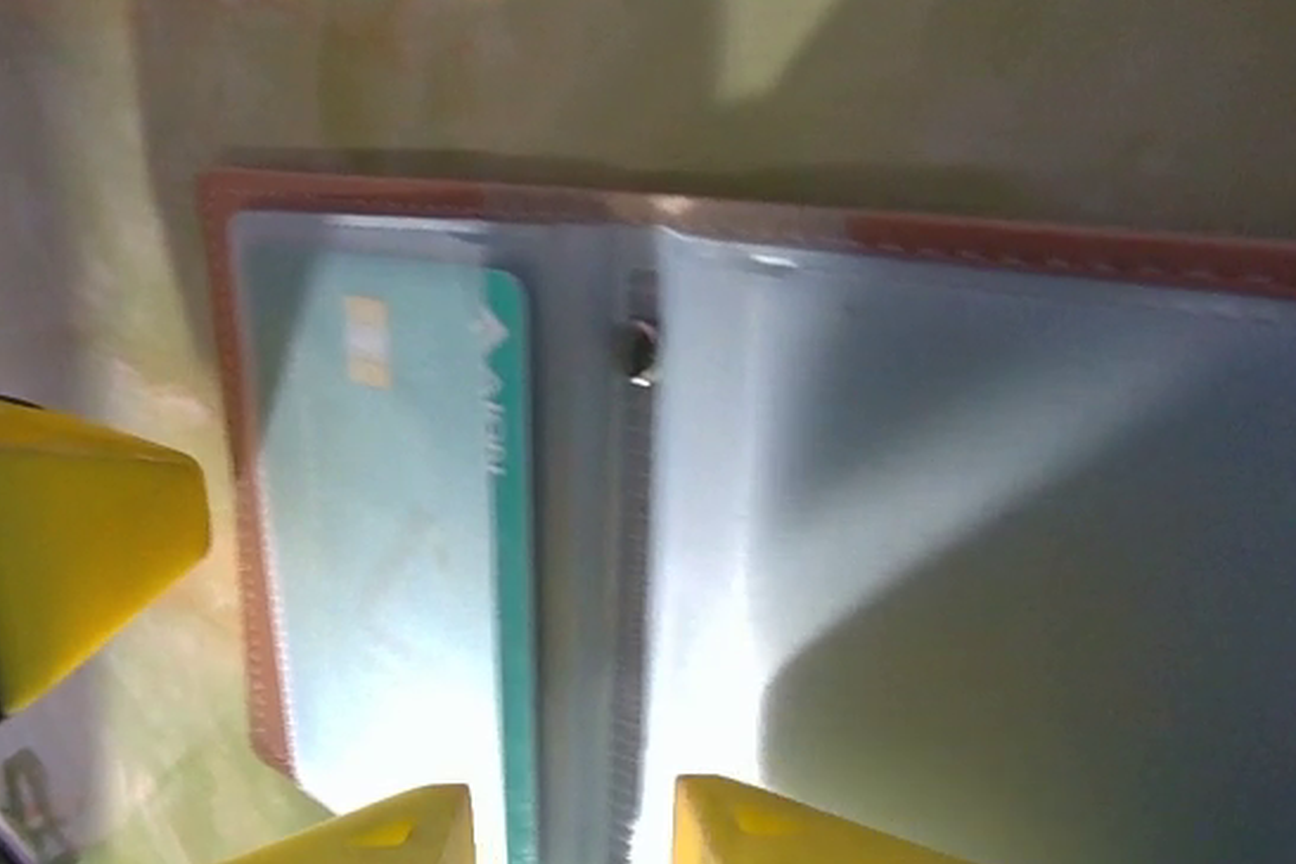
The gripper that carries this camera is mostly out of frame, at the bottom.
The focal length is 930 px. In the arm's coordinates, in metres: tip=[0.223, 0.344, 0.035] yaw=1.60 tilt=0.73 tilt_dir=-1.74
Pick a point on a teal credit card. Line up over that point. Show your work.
Teal credit card: pixel (389, 360)
Where the gripper would land: (692, 730)
Gap right in the picture ~ -0.036 m
Gap up in the picture ~ 0.041 m
Picture right, in the arm's axes = (cos(yaw), sin(yaw)) = (cos(1.60), sin(1.60)) = (-0.029, 1.000)
Picture up, in the arm's axes = (-sin(yaw), cos(yaw)) = (-1.000, -0.029)
Move = gap right * picture right + gap up * picture up = -0.036 * (-0.029, 1.000) + 0.041 * (-1.000, -0.029) = (-0.040, -0.037) m
New position = tip + move = (0.223, 0.344) + (-0.040, -0.037) = (0.183, 0.307) m
Length of the move = sqrt((-0.040)**2 + (-0.037)**2) = 0.054 m
Already lined up (within 0.02 m)? 0.054 >= 0.02, so no
